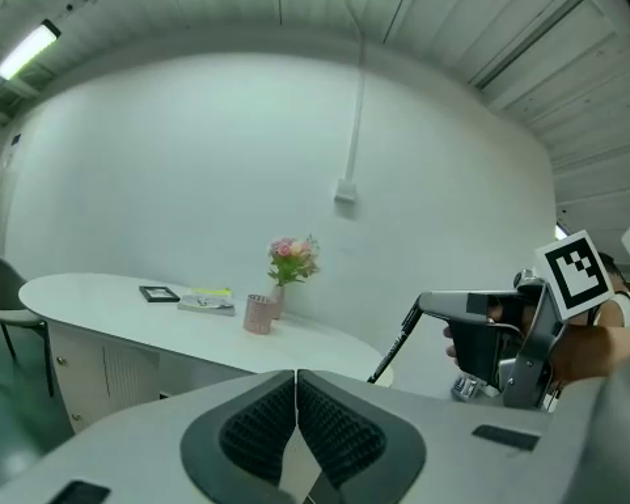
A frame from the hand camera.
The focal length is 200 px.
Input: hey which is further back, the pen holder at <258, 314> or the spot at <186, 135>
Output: The spot at <186, 135>.
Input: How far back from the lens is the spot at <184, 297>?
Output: About 62.6 centimeters.
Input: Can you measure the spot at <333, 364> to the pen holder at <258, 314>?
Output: About 25.2 centimeters.
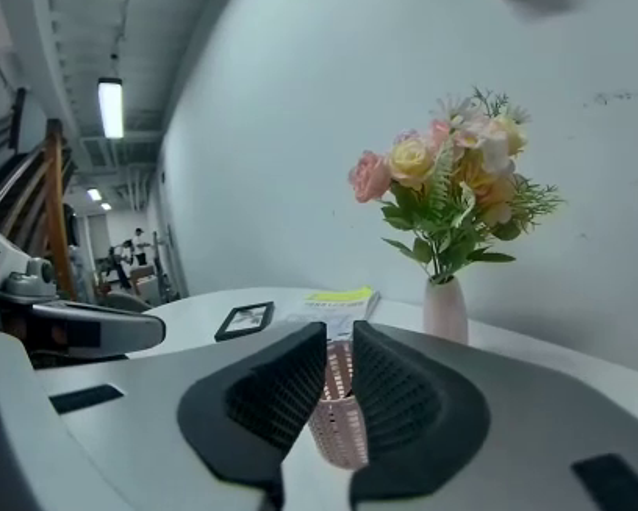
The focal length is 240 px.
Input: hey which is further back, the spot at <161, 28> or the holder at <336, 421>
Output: The spot at <161, 28>.
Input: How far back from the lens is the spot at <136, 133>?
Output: About 252.2 centimeters.
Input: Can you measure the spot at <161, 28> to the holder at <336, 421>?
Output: About 245.6 centimeters.
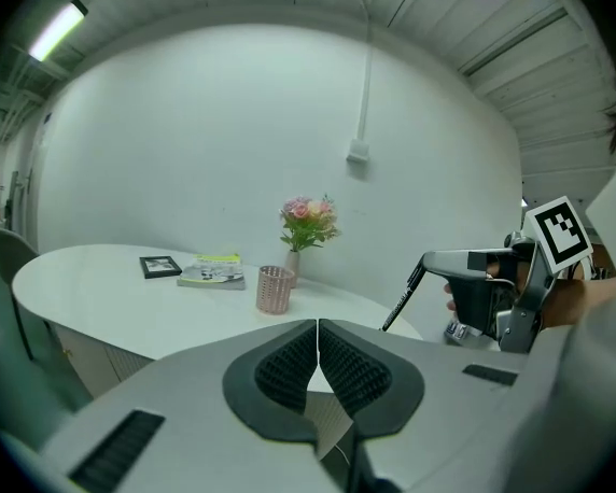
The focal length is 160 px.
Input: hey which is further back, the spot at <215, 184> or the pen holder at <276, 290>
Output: The spot at <215, 184>.
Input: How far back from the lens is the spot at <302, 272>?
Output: About 72.8 centimeters.
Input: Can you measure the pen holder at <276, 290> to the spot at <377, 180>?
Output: About 65.4 centimeters.
